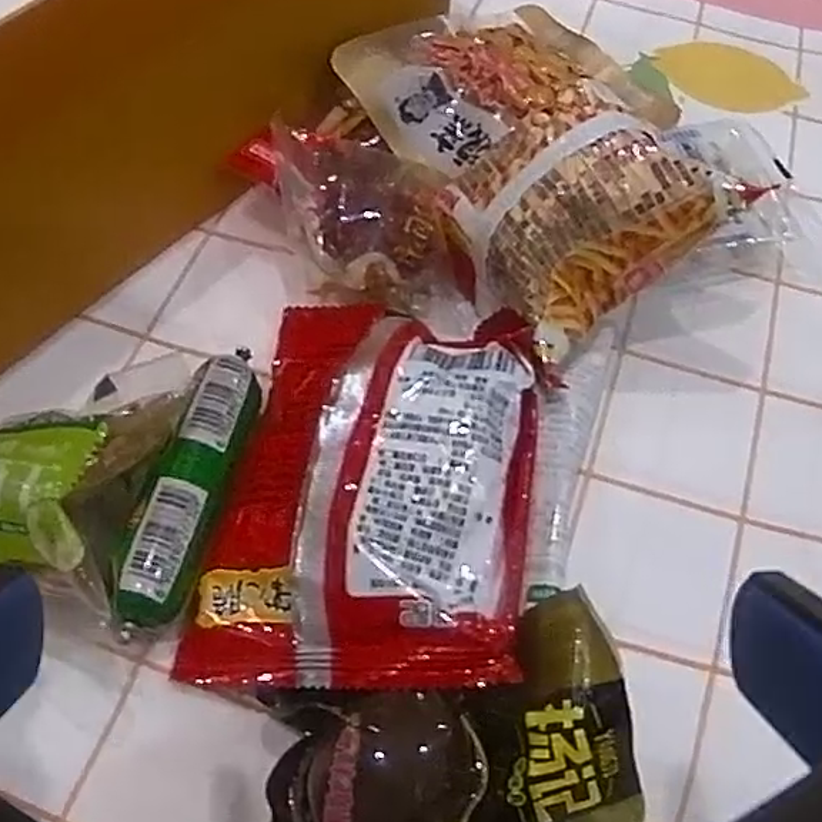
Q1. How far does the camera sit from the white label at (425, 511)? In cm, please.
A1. approximately 27.3 centimetres

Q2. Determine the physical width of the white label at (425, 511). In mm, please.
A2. approximately 37 millimetres

